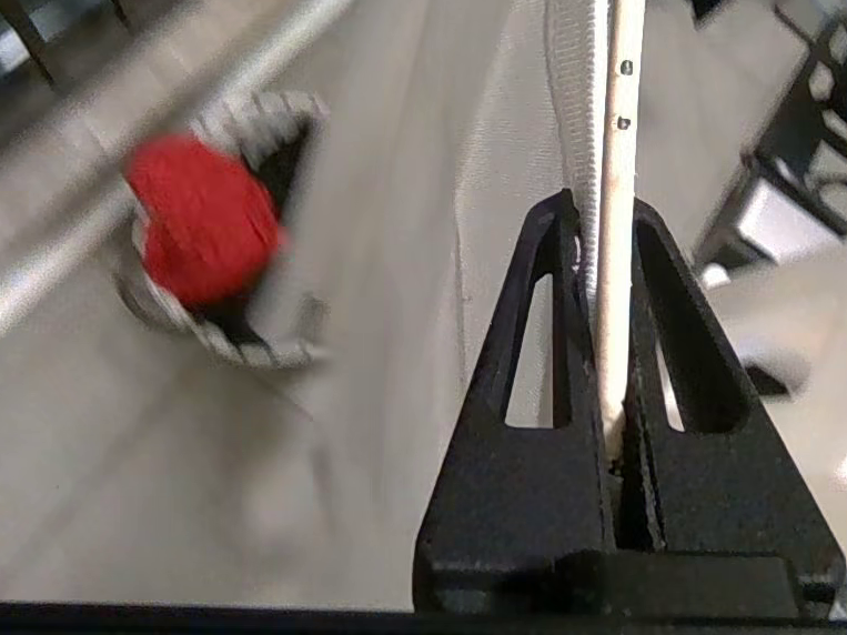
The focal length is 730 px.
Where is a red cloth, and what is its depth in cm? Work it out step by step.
Pixel: (212, 228)
Edge pixels: (190, 137), (222, 299)
Size in the image = √((222 - 190)² + (299 - 137)²) = 165 px
True size ≈ 21.3 cm
Distance from the camera = focal length × true size / size in the image = 730 × 21.3 / 165 = 94.2 cm
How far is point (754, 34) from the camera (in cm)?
173.2
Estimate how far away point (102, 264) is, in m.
1.150
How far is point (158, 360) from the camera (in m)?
1.118
